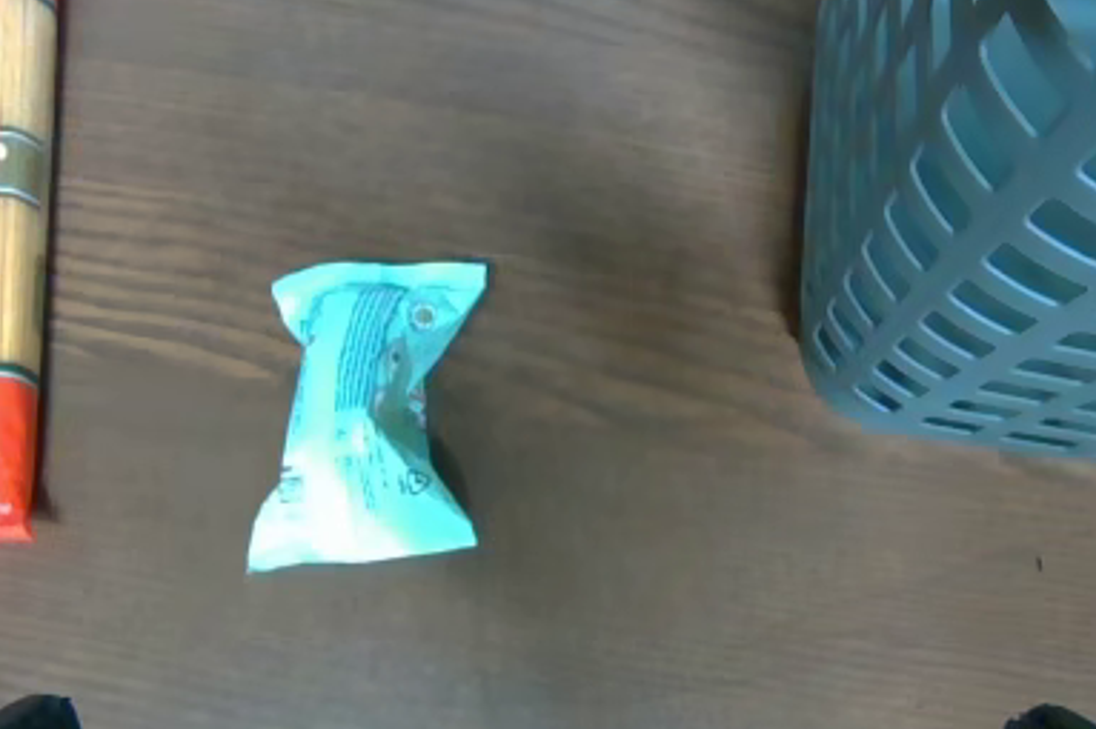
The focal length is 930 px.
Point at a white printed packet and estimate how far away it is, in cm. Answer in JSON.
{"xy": [359, 507], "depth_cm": 32.4}
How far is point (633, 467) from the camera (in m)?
0.377
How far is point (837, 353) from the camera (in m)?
0.344
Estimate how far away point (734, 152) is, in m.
0.428
